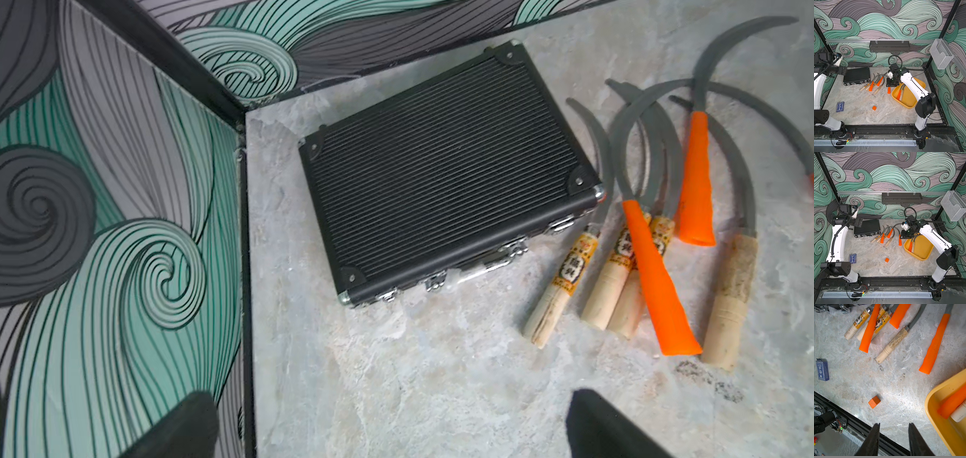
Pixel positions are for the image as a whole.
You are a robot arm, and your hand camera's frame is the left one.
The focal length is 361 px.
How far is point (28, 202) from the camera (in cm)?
29.0
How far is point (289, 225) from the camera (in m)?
0.49
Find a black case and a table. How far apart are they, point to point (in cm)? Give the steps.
Black case: at (444, 177), depth ≈ 40.0 cm
Table: at (438, 360), depth ≈ 40.6 cm
Gap across the image ≈ 19.3 cm
Depth gap = 40.6 - 40.0 = 0.6 cm
Distance = sqrt(gap across the image^2 + depth gap^2) = sqrt(19.3^2 + 0.6^2) = 19.3 cm
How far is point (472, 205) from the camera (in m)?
0.39
